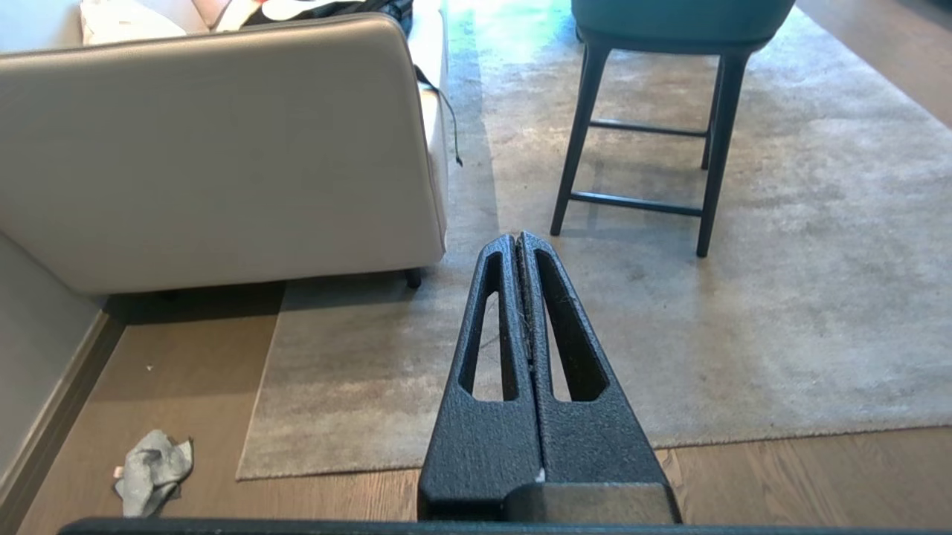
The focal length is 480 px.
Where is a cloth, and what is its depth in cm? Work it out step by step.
Pixel: (153, 470)
Edge pixels: (126, 454), (176, 492)
Span in pixels = sqrt((176 - 126)^2 + (492 - 454)^2) = 63 px
Real span ≈ 11.9 cm
Distance = focal length * real span / span in pixels = 480 * 11.9 / 63 = 90.7 cm
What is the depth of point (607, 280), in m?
1.174
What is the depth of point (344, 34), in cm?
68.3
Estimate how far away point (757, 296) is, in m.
1.110
